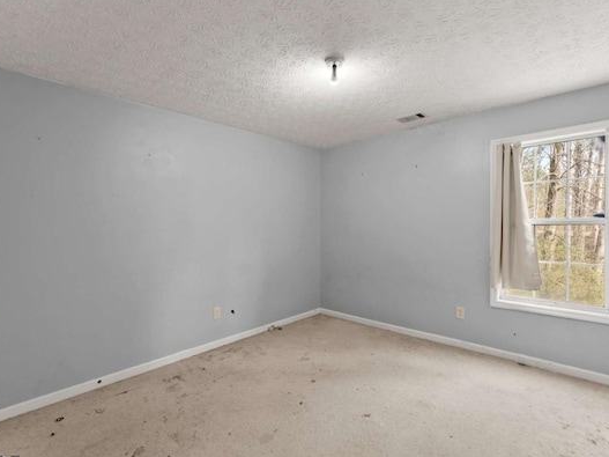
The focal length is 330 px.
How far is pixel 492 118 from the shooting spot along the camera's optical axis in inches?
123

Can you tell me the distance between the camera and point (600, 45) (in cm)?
199

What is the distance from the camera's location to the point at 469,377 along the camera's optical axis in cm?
267

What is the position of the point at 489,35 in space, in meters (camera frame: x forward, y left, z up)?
(1.89, -1.09, 1.13)

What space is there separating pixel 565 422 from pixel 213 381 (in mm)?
2540

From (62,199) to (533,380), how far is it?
4.00 m

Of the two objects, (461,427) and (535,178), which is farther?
(535,178)

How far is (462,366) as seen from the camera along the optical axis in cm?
289

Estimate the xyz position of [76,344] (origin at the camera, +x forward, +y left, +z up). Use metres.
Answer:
(2.59, 1.77, -0.90)

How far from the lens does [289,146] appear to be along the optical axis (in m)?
4.30

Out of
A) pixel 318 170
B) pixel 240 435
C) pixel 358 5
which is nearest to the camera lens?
pixel 358 5

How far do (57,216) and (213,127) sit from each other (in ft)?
5.40

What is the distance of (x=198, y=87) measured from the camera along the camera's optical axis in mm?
2656

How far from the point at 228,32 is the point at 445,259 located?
9.51 feet

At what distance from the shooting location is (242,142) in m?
3.76

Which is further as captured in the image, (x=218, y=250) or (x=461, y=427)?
(x=218, y=250)

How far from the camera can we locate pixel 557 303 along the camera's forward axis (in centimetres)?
284

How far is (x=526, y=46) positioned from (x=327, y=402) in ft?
8.90

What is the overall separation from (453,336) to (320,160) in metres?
2.84

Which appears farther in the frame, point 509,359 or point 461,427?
point 509,359

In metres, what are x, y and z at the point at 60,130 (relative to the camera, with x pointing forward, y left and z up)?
(2.54, 1.84, 0.74)

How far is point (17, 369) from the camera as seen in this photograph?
2.32 metres

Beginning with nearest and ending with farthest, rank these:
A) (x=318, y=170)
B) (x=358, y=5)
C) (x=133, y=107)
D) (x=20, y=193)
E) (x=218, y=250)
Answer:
1. (x=358, y=5)
2. (x=20, y=193)
3. (x=133, y=107)
4. (x=218, y=250)
5. (x=318, y=170)
